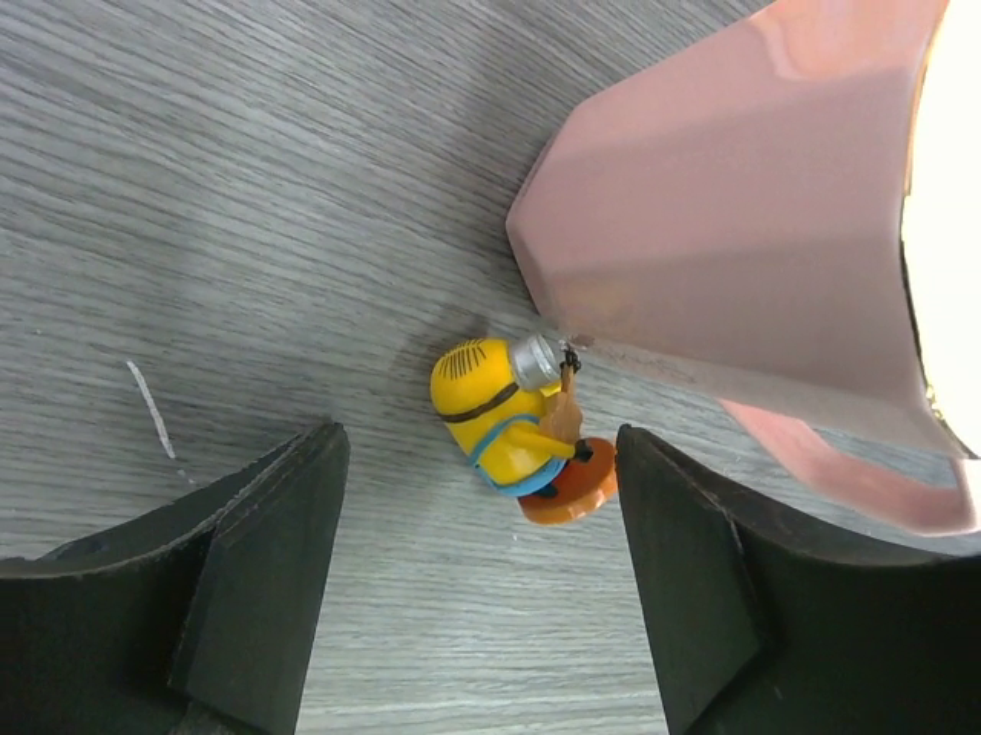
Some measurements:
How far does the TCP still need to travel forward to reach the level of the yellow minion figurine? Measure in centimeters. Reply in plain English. The approach depth from the fingertips to the yellow minion figurine is about 1.0 centimeters.
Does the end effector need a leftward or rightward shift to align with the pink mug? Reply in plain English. The pink mug is positioned to the gripper's right.
